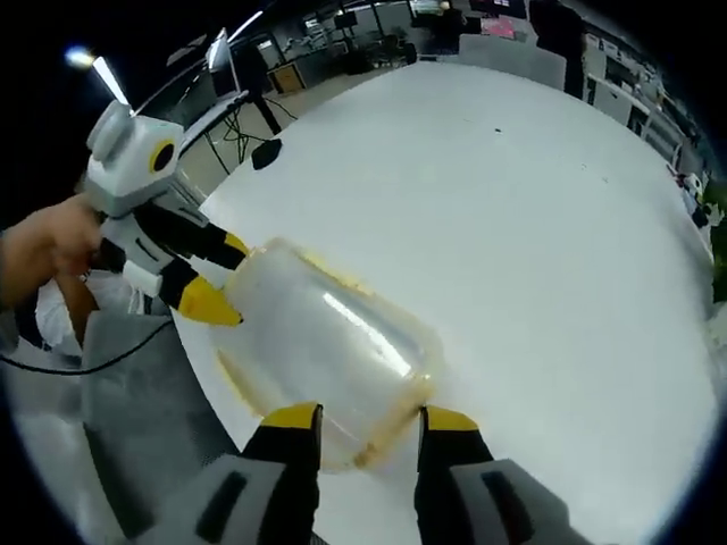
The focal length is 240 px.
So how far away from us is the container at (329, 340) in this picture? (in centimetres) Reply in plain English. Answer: It's about 21.5 centimetres away.
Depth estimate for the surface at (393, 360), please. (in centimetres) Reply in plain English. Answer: Close to 19.3 centimetres.
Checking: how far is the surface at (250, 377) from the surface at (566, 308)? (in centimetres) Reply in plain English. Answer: I get 32.5 centimetres.
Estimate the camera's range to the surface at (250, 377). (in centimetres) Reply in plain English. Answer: 21.8 centimetres or so.
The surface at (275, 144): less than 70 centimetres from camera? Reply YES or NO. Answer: YES
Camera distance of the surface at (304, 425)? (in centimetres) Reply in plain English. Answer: Estimated at 7.9 centimetres.
